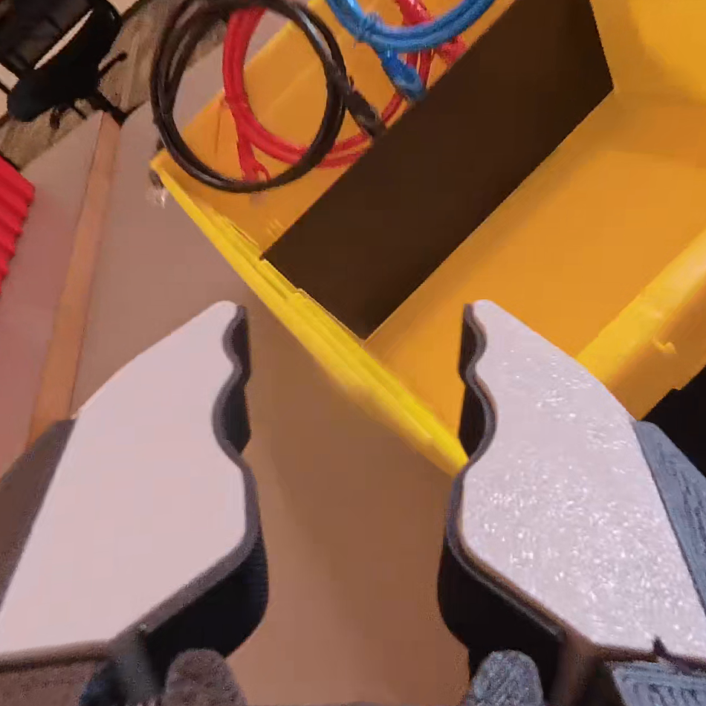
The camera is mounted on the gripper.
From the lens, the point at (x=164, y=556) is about 7.1 centimeters away.
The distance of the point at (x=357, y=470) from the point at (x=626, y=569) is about 22.3 centimeters.
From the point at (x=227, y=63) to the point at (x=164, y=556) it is 31.0 centimeters.
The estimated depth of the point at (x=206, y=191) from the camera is 34.9 centimeters.
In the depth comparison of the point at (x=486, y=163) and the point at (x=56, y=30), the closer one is the point at (x=486, y=163).
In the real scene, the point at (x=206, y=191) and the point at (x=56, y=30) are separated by 263.3 centimeters, point to point.
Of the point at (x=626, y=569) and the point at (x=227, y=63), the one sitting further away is the point at (x=227, y=63).
